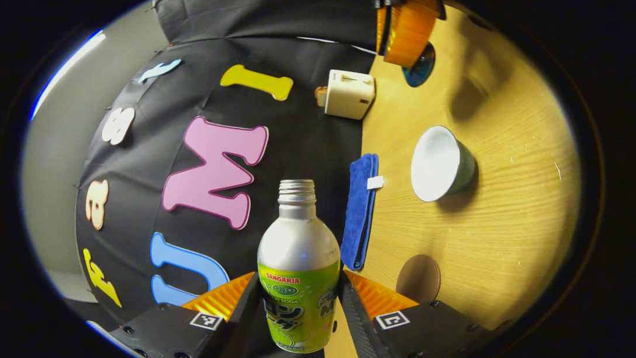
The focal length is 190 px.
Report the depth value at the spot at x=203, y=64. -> 51.3 cm.
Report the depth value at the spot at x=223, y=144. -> 51.0 cm.
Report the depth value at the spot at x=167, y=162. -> 44.0 cm.
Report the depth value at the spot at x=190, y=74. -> 50.4 cm.
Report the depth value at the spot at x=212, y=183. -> 45.4 cm.
